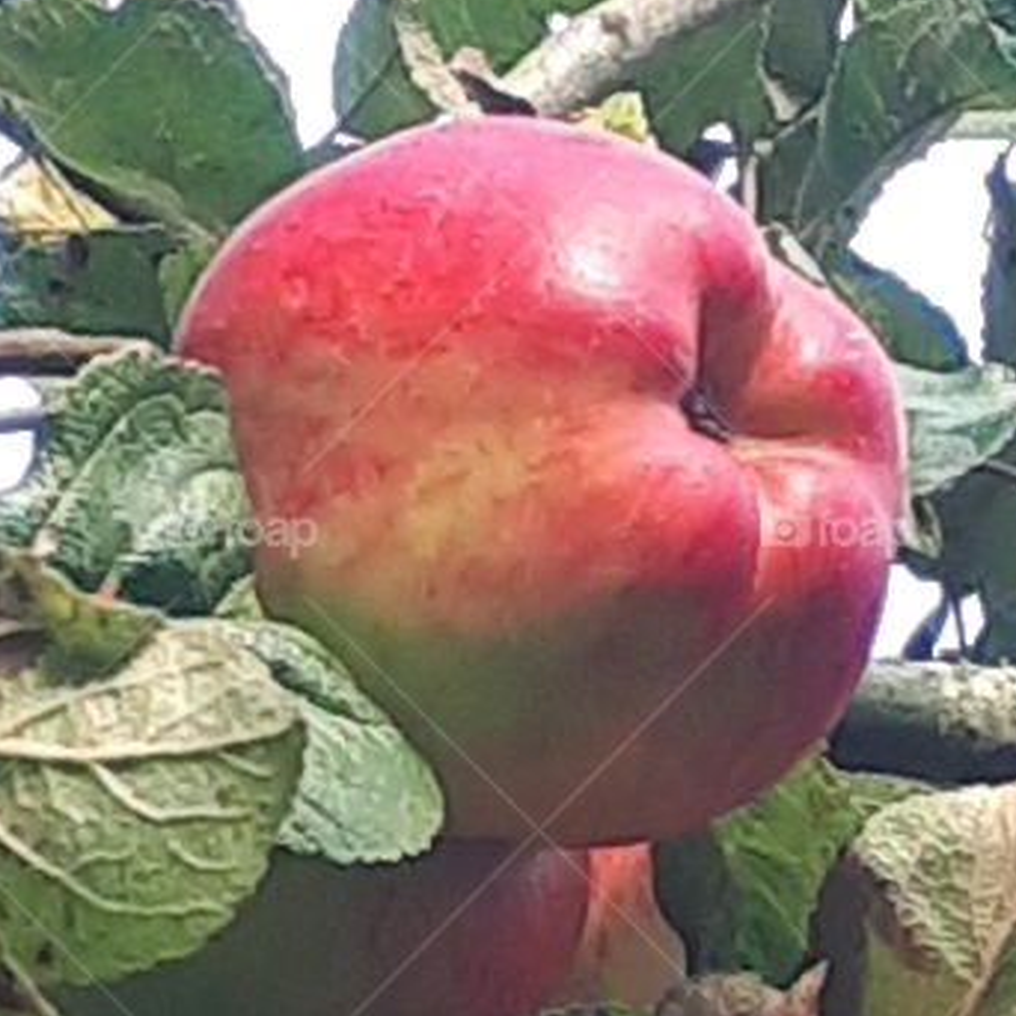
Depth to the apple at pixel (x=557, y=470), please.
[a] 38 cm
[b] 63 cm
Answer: b
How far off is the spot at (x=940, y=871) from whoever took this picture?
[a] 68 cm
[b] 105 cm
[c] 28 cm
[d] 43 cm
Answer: a
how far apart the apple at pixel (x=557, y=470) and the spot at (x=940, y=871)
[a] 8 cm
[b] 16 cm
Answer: a
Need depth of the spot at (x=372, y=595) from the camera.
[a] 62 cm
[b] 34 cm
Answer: a
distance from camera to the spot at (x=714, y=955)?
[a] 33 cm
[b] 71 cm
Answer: b
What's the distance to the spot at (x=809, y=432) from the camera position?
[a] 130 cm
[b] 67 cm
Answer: b
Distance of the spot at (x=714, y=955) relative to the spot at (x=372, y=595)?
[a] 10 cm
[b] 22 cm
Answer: a
